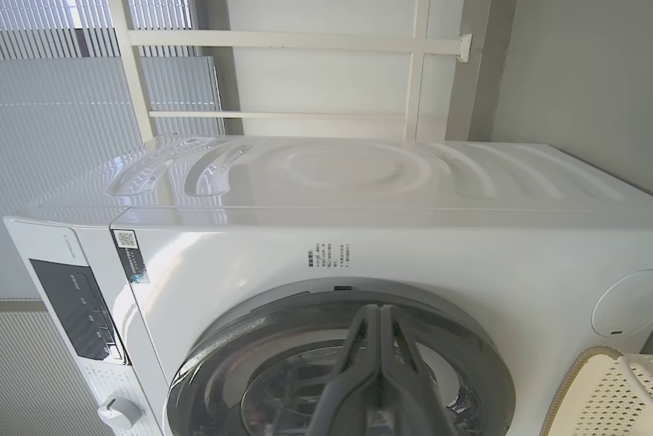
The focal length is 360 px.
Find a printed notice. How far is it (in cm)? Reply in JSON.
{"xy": [328, 256], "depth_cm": 38.8}
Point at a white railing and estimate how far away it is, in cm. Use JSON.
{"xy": [417, 44], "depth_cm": 98.1}
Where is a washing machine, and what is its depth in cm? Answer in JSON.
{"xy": [209, 254], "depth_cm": 38.3}
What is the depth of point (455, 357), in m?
0.422
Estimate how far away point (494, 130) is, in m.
0.986
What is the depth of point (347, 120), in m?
1.098
